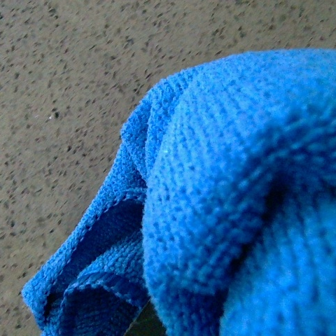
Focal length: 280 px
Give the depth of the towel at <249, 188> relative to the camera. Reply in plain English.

The towel at <249, 188> lies at roughly 0.06 meters from the camera.

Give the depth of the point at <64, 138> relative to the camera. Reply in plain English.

The point at <64, 138> lies at roughly 0.13 meters from the camera.

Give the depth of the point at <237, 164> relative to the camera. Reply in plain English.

The point at <237, 164> lies at roughly 0.05 meters from the camera.

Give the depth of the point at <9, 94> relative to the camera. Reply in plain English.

The point at <9, 94> lies at roughly 0.13 meters from the camera.

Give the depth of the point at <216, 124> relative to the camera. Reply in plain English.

The point at <216, 124> lies at roughly 0.06 meters from the camera.

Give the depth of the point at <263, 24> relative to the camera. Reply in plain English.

The point at <263, 24> lies at roughly 0.13 meters from the camera.

